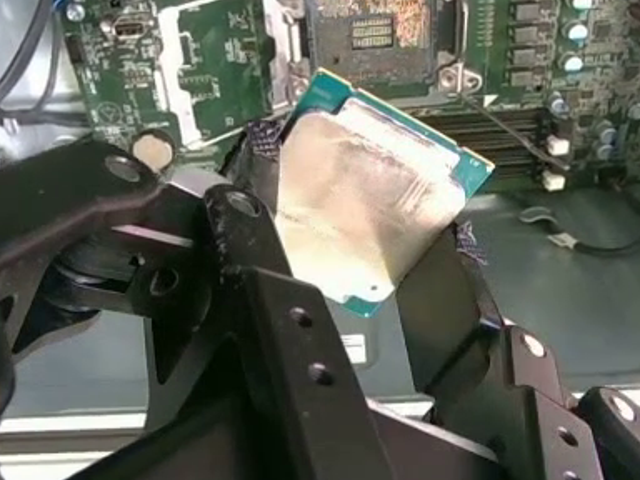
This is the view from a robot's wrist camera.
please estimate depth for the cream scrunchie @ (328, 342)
Not in view
Does the point at (364, 212) fall at a range of less than 0.11 metres from the camera? Write 1 for yes and 0 for no.
0
Which is farther from the spot the photo was taken from, the point at (595, 219) or the point at (19, 189)?
The point at (595, 219)
